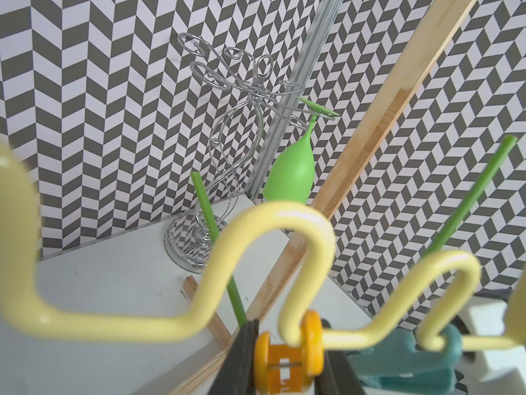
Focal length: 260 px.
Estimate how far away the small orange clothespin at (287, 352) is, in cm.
7.8
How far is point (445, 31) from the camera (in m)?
0.189
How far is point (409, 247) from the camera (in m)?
0.573
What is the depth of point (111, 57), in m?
0.315
